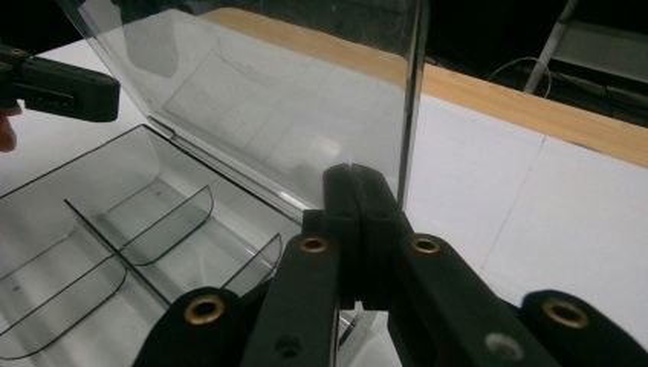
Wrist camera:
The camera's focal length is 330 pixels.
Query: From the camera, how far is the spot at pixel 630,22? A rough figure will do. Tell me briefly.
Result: The spot at pixel 630,22 appears at a camera distance of 1.11 m.
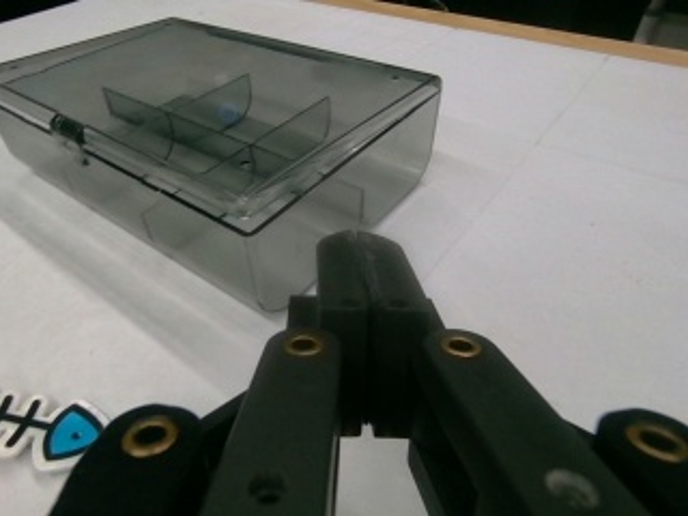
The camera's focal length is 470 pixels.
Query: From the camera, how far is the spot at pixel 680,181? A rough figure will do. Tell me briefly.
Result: The spot at pixel 680,181 appears at a camera distance of 0.23 m.
